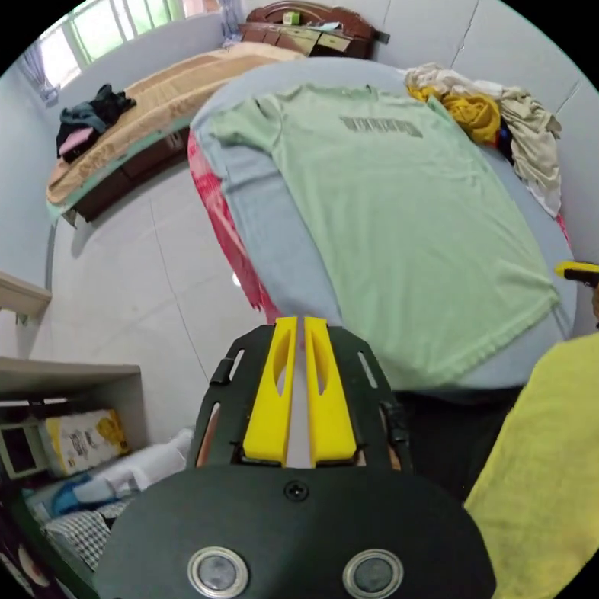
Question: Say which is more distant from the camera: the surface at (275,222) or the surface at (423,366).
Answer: surface at (275,222)

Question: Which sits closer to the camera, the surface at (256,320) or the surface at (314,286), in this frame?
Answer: surface at (314,286)

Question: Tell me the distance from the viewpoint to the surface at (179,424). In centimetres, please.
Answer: 91.5

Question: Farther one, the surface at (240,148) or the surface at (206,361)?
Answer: surface at (206,361)

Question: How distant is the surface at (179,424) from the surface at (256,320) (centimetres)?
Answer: 71.6

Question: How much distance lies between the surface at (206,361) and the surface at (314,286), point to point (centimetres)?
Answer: 94.8

